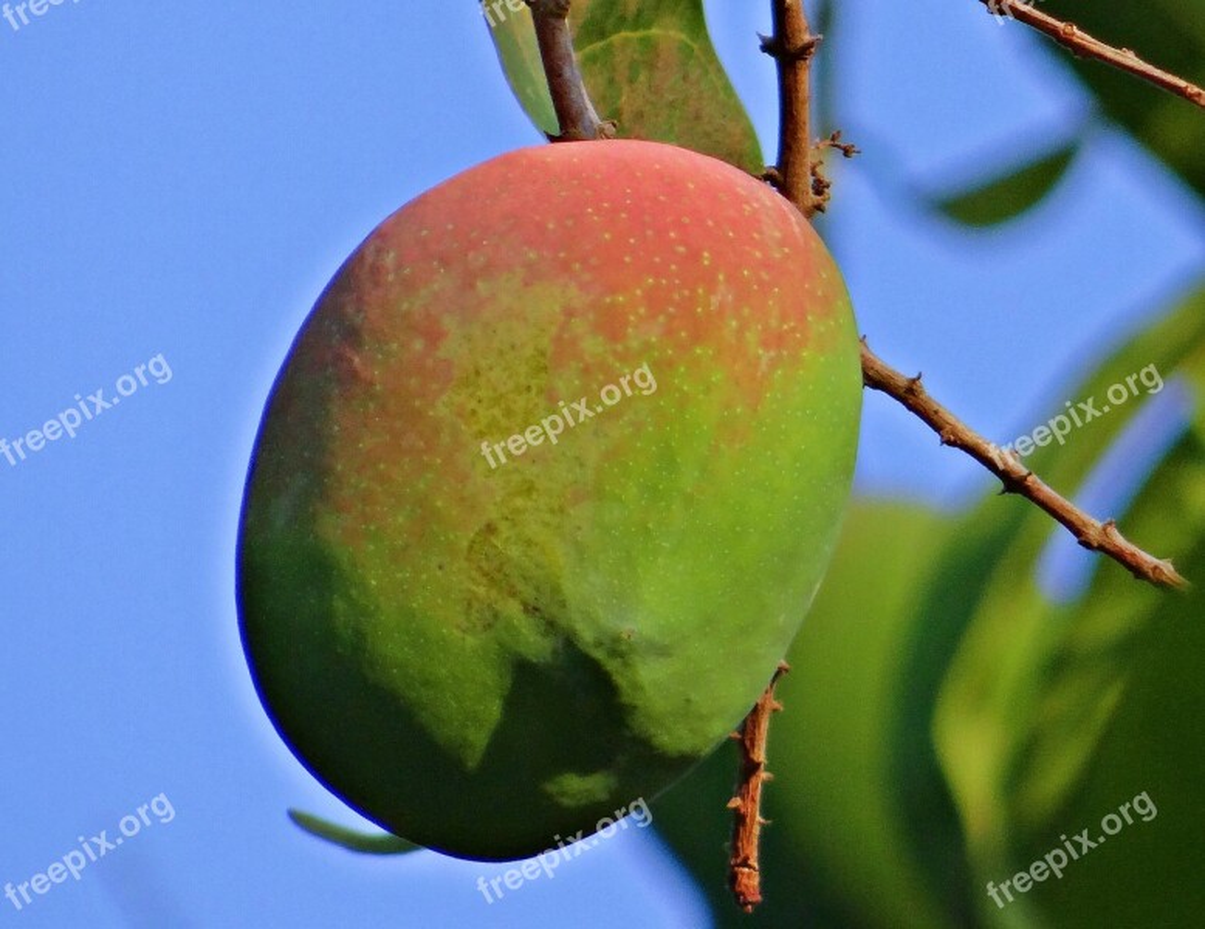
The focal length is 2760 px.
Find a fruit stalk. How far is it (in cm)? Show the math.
Location: (750, 798)
Opposite edges: (741, 906), (784, 661)
Apparent size = sqrt((784 - 741)^2 + (906 - 661)^2) = 249 px
True size ≈ 3.7 cm
Distance from the camera = focal length * true size / apparent size = 2760 * 3.7 / 249 = 41.0 cm
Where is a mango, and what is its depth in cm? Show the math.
Location: (547, 488)
Opposite edges: (374, 816), (720, 166)
Apparent size = sqrt((720 - 374)^2 + (816 - 166)^2) = 736 px
True size ≈ 10.2 cm
Distance from the camera = focal length * true size / apparent size = 2760 * 10.2 / 736 = 38.2 cm
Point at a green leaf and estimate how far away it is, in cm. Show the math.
Location: (1010, 191)
Opposite edges: (950, 217), (1078, 150)
Apparent size = sqrt((1078 - 950)^2 + (217 - 150)^2) = 144 px
True size ≈ 2.8 cm
Distance from the camera = focal length * true size / apparent size = 2760 * 2.8 / 144 = 53.7 cm
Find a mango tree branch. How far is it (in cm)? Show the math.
Location: (1016, 473)
Opposite edges: (861, 361), (1180, 587)
Apparent size = sqrt((1180 - 861)^2 + (587 - 361)^2) = 391 px
True size ≈ 5.8 cm
Distance from the camera = focal length * true size / apparent size = 2760 * 5.8 / 391 = 40.9 cm
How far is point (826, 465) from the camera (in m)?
0.40
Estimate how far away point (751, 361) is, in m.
0.39
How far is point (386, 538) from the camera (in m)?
0.38
